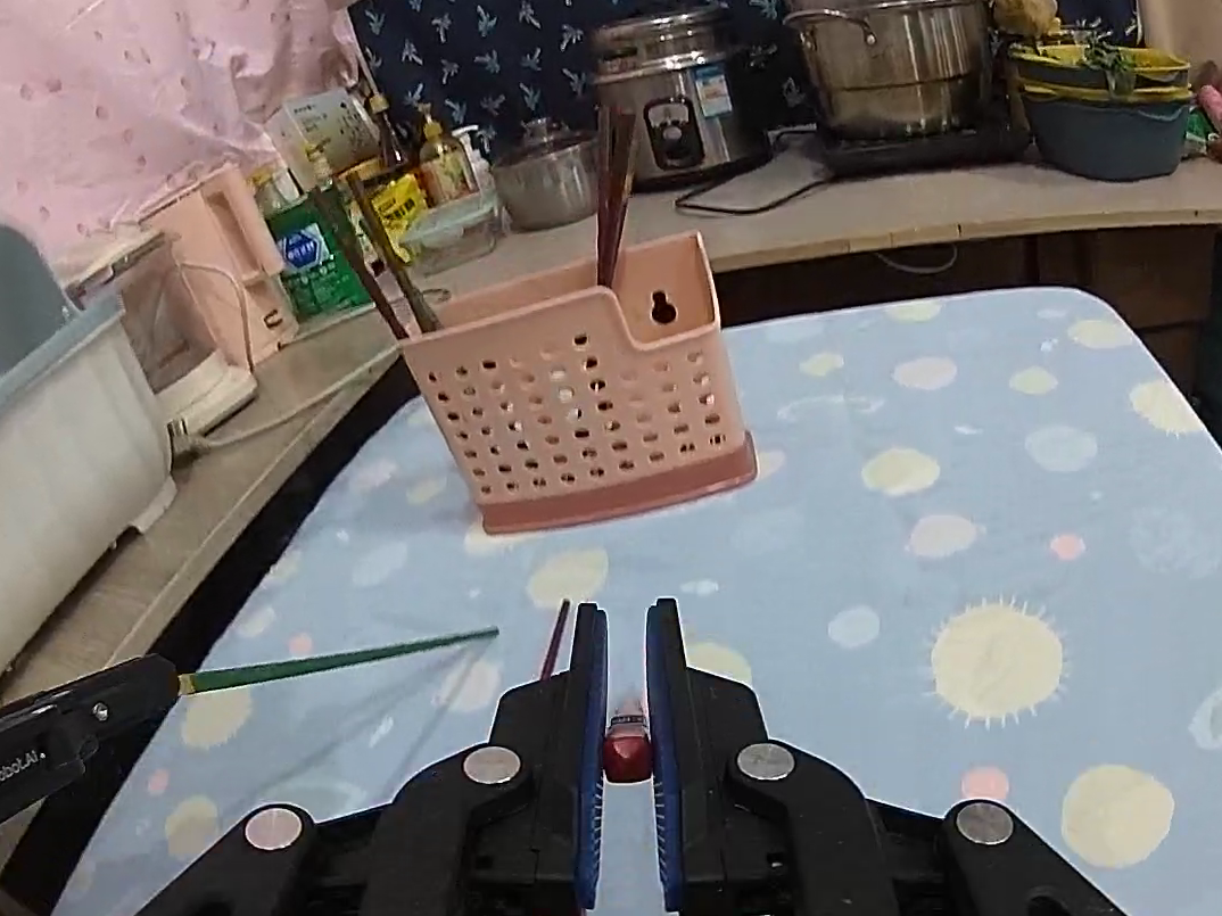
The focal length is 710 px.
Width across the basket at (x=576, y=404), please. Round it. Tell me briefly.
Looks like 18 cm.
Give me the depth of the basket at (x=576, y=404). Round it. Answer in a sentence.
The depth is 41 cm.
